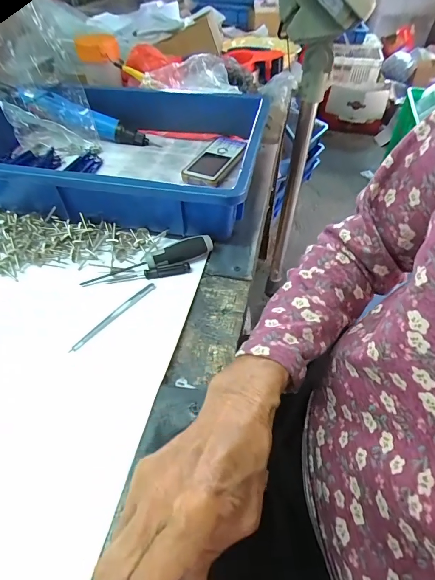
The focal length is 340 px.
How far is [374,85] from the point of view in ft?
7.37

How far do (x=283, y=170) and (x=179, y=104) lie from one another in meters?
0.73

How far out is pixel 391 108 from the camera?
223.9 centimetres

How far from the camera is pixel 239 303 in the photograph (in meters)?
0.35

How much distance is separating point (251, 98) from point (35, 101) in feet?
1.19

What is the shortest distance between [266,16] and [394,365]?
1.45 meters

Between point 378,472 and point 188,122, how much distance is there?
57.7 cm

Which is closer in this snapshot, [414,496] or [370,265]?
[414,496]

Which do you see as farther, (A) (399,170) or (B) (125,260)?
(B) (125,260)

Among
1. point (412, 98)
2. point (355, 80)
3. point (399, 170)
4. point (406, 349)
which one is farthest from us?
point (355, 80)

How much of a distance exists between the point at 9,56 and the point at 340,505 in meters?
0.73

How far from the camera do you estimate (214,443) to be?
188 millimetres

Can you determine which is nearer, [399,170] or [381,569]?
[381,569]

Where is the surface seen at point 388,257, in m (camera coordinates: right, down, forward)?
(0.138, -0.026, 0.272)

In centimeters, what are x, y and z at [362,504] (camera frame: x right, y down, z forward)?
(9.4, 13.8, 21.8)

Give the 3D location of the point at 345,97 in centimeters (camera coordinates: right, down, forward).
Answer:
(82.4, -123.6, 217.6)

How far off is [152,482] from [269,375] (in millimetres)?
94

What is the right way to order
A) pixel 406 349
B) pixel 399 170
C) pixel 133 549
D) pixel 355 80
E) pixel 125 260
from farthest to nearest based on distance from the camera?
pixel 355 80 > pixel 125 260 > pixel 399 170 > pixel 406 349 > pixel 133 549

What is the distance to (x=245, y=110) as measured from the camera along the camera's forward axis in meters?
0.56

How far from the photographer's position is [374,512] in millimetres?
207

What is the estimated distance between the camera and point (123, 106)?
580mm

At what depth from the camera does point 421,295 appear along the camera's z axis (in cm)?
18.2

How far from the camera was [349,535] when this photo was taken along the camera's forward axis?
0.724ft
